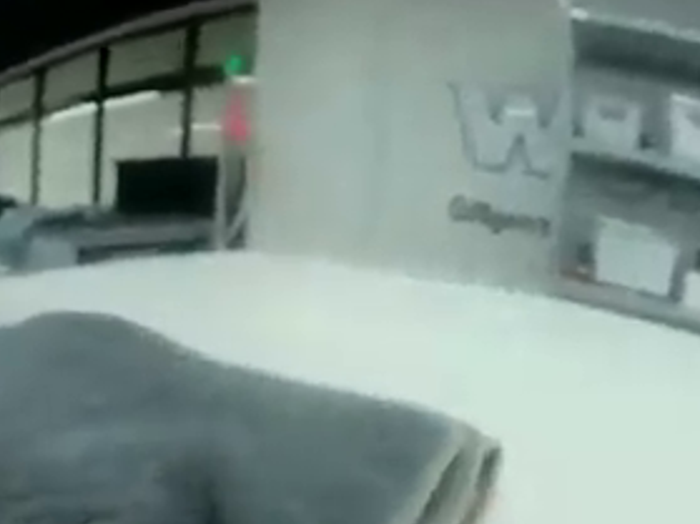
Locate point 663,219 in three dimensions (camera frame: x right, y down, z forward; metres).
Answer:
(1.642, -0.318, 2.435)

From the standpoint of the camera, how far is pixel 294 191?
3.234 metres

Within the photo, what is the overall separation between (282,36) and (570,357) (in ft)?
10.168

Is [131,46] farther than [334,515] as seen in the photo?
Yes

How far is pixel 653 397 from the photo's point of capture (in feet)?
1.456

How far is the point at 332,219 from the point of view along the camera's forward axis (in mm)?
3168

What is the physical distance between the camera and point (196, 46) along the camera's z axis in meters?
3.840

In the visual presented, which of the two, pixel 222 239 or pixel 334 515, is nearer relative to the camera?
pixel 334 515

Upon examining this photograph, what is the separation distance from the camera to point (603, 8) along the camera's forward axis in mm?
2530

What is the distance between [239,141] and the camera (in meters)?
3.328

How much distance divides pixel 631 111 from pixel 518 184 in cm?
75.2

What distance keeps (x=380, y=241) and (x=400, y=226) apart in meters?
0.154

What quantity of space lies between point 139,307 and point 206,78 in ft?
12.040

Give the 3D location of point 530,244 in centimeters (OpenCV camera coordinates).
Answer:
(96.2, -12.9, 272.6)

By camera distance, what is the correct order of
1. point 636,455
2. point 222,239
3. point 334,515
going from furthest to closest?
point 222,239
point 636,455
point 334,515

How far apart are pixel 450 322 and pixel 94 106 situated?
4563 millimetres

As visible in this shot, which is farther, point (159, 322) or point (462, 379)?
point (159, 322)

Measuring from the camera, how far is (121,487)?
0.154 meters

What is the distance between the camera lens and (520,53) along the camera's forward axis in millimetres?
2670

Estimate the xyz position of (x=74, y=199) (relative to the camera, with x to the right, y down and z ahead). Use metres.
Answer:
(-2.470, -0.684, 4.393)

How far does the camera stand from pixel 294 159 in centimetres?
321.3

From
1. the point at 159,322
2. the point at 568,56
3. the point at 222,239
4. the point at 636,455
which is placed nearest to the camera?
the point at 636,455

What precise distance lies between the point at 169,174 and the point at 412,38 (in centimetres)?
192.3
